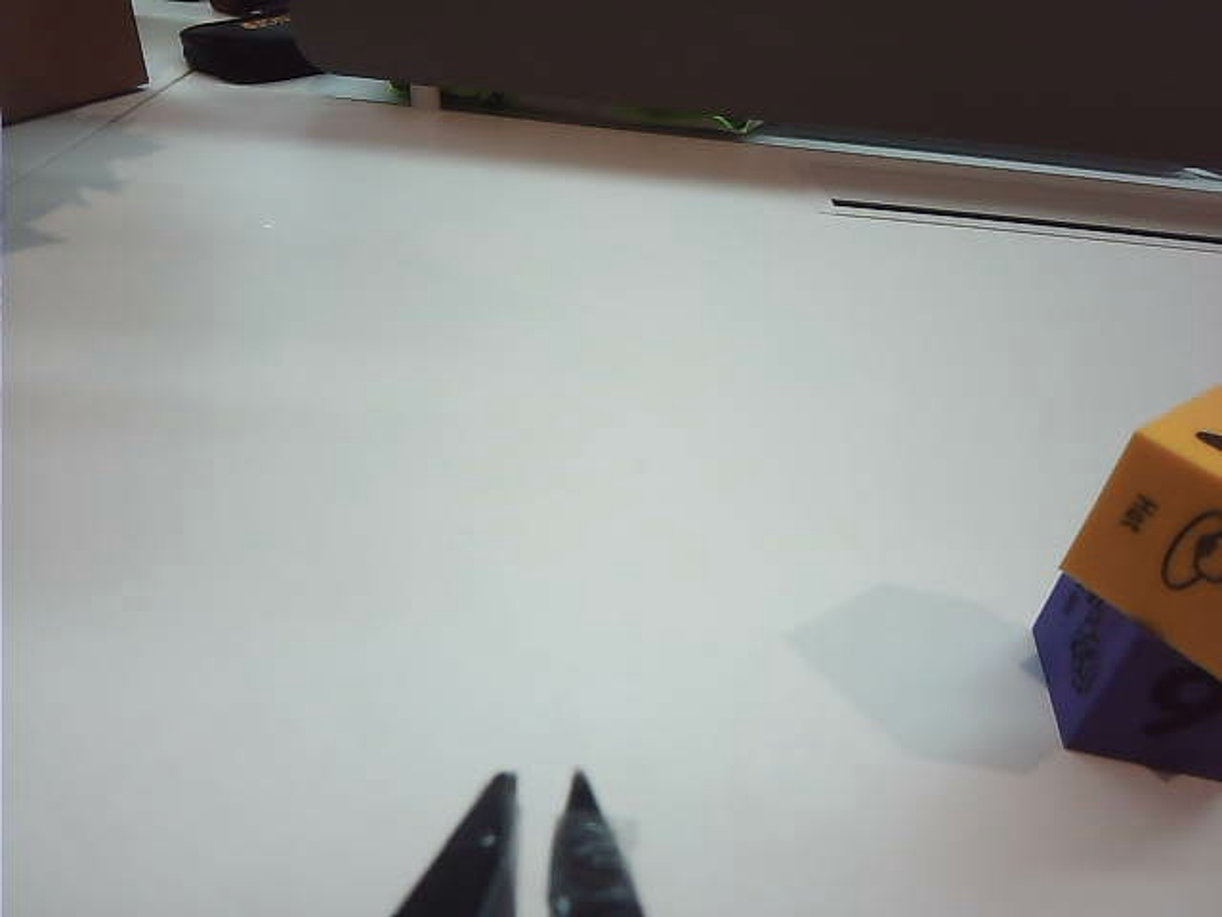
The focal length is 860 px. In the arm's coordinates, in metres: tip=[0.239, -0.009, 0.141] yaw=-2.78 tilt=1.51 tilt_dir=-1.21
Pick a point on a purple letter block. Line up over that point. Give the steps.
Purple letter block: at (1131, 702)
Going straight down, the gripper lands: below the picture
Offset right in the picture ~ 0.161 m
Offset up in the picture ~ 0.115 m
Picture right, in the arm's axes = (cos(yaw), sin(yaw)) = (cos(-2.78), sin(-2.78)) = (-0.935, -0.354)
Picture up, in the arm's axes = (-sin(yaw), cos(yaw)) = (0.354, -0.935)
Move = offset right * picture right + offset up * picture up = 0.161 * (-0.935, -0.354) + 0.115 * (0.354, -0.935) = (-0.110, -0.165) m
Target = tip + move = (0.239, -0.009) + (-0.110, -0.165) = (0.129, -0.174) m
Distance to move = sqrt((-0.110)**2 + (-0.165)**2) = 0.198 m
Lined up before moving (within 0.02 m)? 0.198 >= 0.02, so no
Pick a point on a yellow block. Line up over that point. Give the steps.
Yellow block: at (1148, 549)
Going straight down, the gripper lands: below the picture
Offset right in the picture ~ 0.151 m
Offset up in the picture ~ 0.125 m
Picture right, in the arm's axes = (cos(yaw), sin(yaw)) = (cos(-2.78), sin(-2.78)) = (-0.935, -0.354)
Picture up, in the arm's axes = (-sin(yaw), cos(yaw)) = (0.354, -0.935)
Move = offset right * picture right + offset up * picture up = 0.151 * (-0.935, -0.354) + 0.125 * (0.354, -0.935) = (-0.097, -0.170) m
Target = tip + move = (0.239, -0.009) + (-0.097, -0.170) = (0.142, -0.179) m
Distance to move = sqrt((-0.097)**2 + (-0.170)**2) = 0.196 m
Lined up before moving (within 0.02 m)? 0.196 >= 0.02, so no
